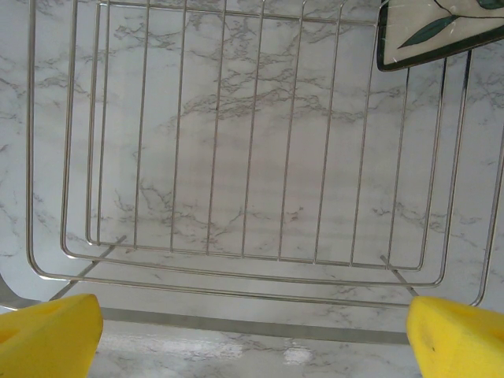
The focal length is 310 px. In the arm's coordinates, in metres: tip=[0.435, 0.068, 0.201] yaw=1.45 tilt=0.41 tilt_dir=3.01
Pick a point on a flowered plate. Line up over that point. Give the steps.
Flowered plate: pixel (420, 31)
Going straight down, the gripper lands at: (253, 227)
Offset right in the picture ~ 0.115 m
Offset up in the picture ~ 0.142 m
Picture right, in the arm's axes = (cos(yaw), sin(yaw)) = (cos(1.45), sin(1.45)) = (0.121, 0.993)
Picture up, in the arm's axes = (-sin(yaw), cos(yaw)) = (-0.993, 0.121)
Move = offset right * picture right + offset up * picture up = 0.115 * (0.121, 0.993) + 0.142 * (-0.993, 0.121) = (-0.127, 0.131) m
Goal = tip + move = (0.435, 0.068) + (-0.127, 0.131) = (0.308, 0.199) m
Length of the move = sqrt((-0.127)**2 + 0.131**2) = 0.182 m
Lined up already (within 0.02 m)? 0.182 >= 0.02, so no
